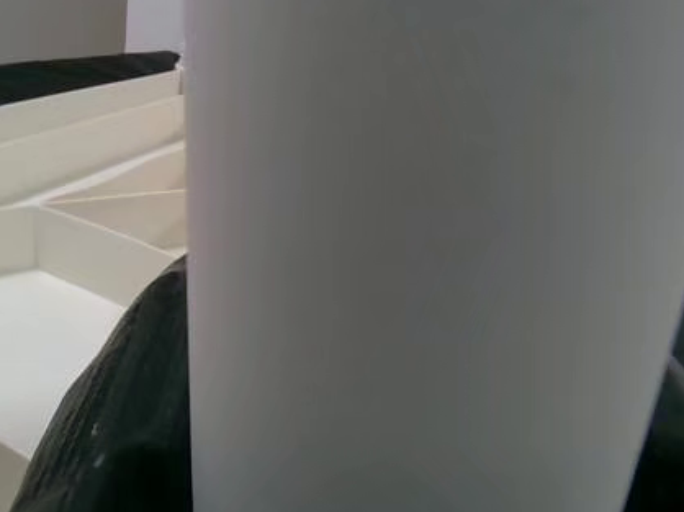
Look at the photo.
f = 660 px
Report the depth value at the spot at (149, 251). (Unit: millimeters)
294 millimeters.
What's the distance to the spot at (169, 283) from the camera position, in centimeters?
7.5 centimeters.
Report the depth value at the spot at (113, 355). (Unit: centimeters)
6.7 centimeters.
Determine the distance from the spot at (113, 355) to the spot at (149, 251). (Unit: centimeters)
23.7 centimeters.
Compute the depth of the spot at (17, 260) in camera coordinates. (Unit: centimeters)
30.1 centimeters.
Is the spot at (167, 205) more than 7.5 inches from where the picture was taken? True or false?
True.
